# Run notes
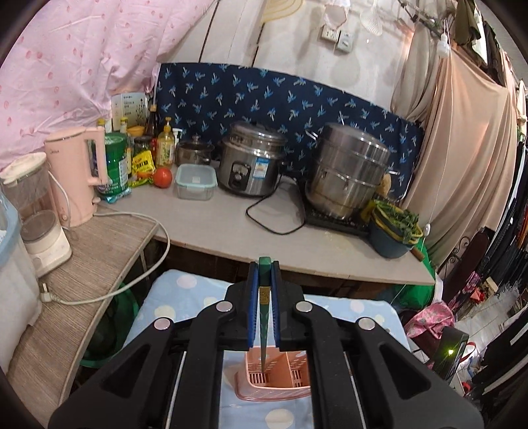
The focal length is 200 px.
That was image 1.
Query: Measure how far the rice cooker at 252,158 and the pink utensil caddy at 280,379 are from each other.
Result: 63.9 cm
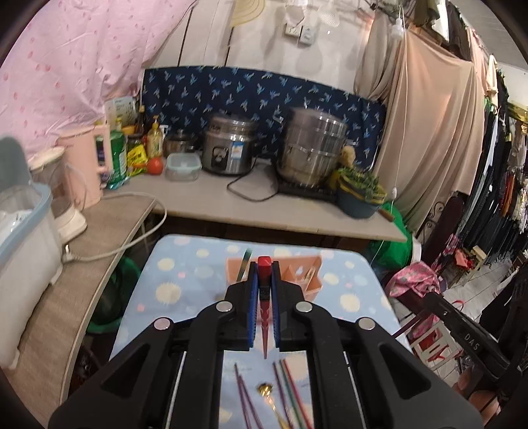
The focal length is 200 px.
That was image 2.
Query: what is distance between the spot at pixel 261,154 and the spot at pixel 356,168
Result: 57.2 cm
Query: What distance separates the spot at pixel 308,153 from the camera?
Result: 76.2 cm
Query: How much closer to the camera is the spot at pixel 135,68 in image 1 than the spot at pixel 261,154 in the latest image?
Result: 61.5 cm
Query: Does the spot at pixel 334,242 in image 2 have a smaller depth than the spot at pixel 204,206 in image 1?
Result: no
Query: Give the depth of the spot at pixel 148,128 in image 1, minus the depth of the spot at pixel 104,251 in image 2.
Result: 38.3 cm
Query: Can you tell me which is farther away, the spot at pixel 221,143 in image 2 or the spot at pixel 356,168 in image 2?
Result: the spot at pixel 356,168 in image 2
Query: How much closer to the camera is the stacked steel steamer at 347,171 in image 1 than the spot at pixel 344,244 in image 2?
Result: 28.4 cm
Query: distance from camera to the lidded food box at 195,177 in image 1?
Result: 67.6 cm
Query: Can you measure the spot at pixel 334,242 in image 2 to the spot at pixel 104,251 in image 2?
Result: 89.3 cm
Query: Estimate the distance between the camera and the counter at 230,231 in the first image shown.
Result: 59.1 cm
